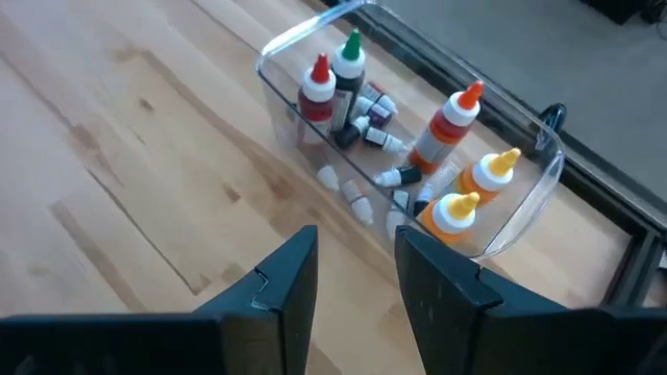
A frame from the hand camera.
Would the gripper have to move left or right to meet the small red-labelled dropper bottle at pixel <318, 86>?
=> Left
Tell me whether the cap at pixel <503, 161> is left or right of the end effector.
=> Right
If I want the jaws centered on the small red-labelled dropper bottle at pixel <318, 86> vertically in the wrist view, how far up or down do I go?
=> 34 mm up
Tell me the distance from the camera to the small red-labelled dropper bottle at pixel <318, 86>.
=> Roughly 279 mm
What's the along-axis gap between the gripper tips and the cap at pixel <503, 161>?
=> Roughly 148 mm
